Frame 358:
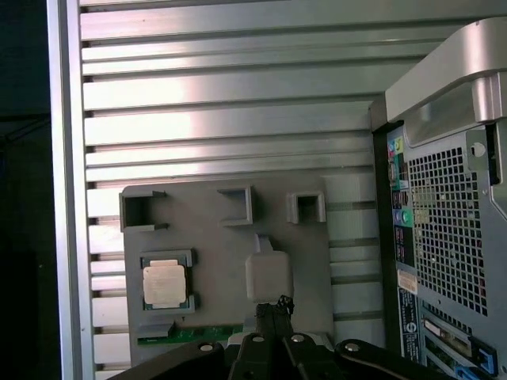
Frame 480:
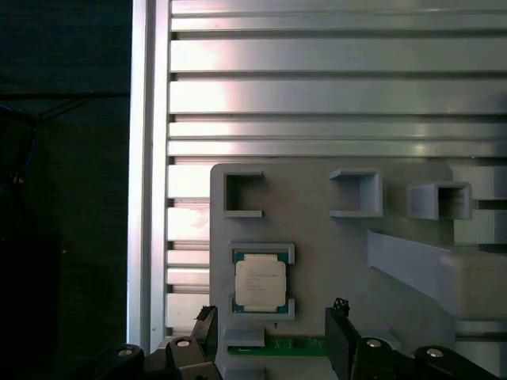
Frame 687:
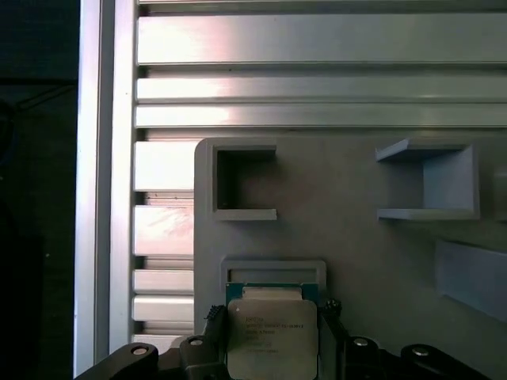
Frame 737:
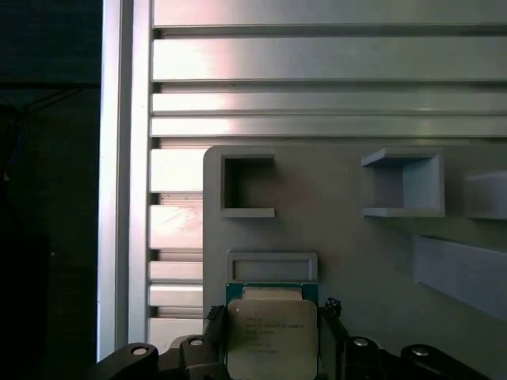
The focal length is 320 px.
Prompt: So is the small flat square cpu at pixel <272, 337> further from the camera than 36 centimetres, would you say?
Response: no

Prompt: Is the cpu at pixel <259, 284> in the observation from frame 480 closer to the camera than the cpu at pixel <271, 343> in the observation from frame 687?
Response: no

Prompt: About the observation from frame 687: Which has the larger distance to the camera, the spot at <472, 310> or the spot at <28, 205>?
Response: spot at <28, 205>

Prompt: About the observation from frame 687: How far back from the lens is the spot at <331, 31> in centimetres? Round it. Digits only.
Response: 19

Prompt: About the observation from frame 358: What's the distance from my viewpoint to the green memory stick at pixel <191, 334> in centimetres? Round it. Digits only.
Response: 32

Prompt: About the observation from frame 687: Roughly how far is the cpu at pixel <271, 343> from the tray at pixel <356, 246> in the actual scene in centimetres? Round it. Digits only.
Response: 8

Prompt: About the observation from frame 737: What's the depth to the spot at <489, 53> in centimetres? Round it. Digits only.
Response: 22

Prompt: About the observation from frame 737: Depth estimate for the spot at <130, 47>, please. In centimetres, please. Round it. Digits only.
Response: 23

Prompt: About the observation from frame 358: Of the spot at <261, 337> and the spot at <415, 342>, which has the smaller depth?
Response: spot at <261, 337>

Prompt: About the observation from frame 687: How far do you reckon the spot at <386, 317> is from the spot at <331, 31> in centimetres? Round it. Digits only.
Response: 17

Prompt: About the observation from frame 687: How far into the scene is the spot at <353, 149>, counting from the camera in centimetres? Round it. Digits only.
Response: 18

